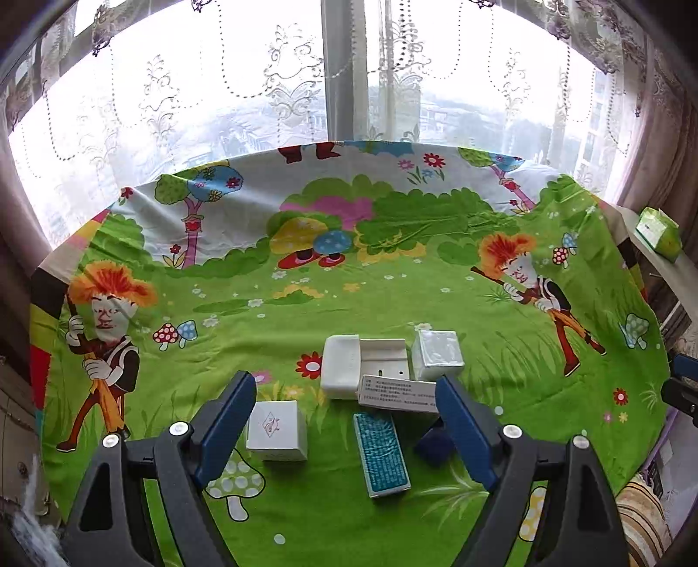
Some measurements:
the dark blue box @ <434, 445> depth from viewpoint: 7.1 in
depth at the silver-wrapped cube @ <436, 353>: 9.0 in
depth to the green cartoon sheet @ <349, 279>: 14.0 in
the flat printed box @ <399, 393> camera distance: 7.6 in
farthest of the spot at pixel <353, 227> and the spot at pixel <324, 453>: the spot at pixel <353, 227>
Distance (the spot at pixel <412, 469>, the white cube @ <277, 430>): 4.6 in
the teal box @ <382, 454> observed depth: 6.9 in
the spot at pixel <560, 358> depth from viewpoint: 9.7 in
